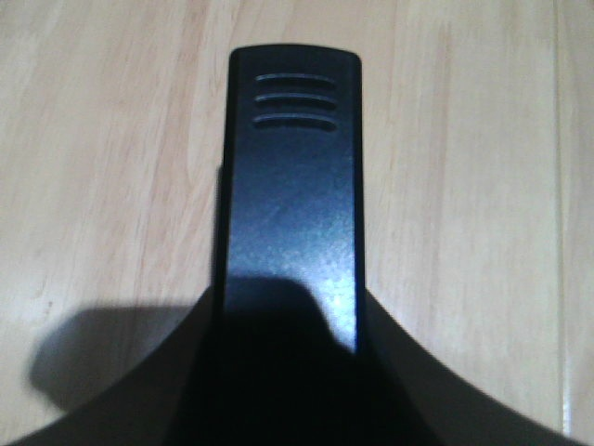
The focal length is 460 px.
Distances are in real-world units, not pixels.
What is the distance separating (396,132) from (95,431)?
165mm

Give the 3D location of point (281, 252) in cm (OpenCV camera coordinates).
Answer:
(-0.1, 1.0, 9.5)

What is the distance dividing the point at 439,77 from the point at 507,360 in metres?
0.120

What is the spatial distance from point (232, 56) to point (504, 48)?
156 millimetres

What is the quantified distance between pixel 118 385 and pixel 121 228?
0.116m

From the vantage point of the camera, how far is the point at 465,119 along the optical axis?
198 mm

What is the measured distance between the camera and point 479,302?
17.1 cm

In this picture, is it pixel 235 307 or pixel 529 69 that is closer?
pixel 235 307

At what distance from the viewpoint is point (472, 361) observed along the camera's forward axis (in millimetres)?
163

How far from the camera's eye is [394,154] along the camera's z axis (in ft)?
0.631

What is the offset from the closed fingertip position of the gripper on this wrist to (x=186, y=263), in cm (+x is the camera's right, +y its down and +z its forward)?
(-3.8, -0.8, 5.5)

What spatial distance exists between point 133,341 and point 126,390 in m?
0.100

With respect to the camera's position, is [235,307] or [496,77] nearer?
[235,307]

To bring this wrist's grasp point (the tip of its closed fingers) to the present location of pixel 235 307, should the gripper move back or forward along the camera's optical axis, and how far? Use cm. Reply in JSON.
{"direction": "back", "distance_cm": 2.9}

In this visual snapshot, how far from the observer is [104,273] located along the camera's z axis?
176mm

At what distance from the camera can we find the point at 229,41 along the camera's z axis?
0.217 meters

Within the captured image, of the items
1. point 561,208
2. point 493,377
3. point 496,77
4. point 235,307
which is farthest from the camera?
point 496,77

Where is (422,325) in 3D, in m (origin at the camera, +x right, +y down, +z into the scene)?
(0.050, 0.044, 0.168)

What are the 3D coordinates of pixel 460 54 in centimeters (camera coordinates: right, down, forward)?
(8.0, -6.9, 21.1)

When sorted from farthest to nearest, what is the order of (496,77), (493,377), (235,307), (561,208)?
(496,77), (561,208), (493,377), (235,307)

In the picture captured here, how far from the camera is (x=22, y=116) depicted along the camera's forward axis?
0.666ft

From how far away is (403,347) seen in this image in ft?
0.286

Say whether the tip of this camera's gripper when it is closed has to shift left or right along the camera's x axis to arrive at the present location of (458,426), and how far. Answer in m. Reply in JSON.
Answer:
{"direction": "right", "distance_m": 0.023}

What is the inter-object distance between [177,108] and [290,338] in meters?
0.142

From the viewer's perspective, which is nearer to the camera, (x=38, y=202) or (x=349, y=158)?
(x=349, y=158)

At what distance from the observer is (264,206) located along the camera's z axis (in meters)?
0.098

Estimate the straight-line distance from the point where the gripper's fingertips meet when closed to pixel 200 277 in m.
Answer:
0.062
